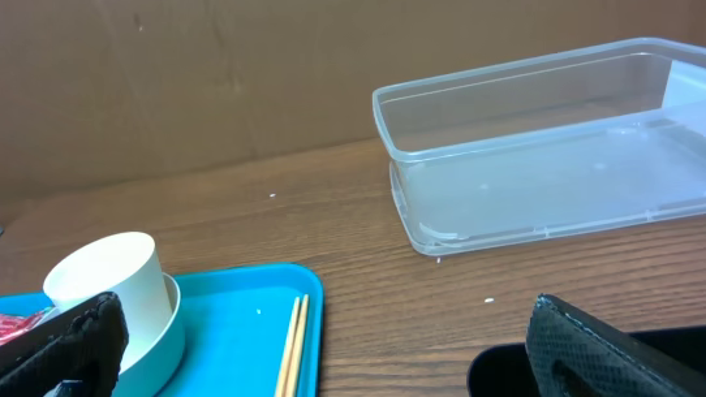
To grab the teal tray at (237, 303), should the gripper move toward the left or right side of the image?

left

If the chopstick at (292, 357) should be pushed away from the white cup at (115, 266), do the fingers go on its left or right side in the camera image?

left

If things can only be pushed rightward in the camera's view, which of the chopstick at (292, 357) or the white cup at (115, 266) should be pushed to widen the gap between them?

the chopstick

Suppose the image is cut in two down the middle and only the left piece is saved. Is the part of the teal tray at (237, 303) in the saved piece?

yes

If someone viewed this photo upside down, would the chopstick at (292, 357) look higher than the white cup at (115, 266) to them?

yes

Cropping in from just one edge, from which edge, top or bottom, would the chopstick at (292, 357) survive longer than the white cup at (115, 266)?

top

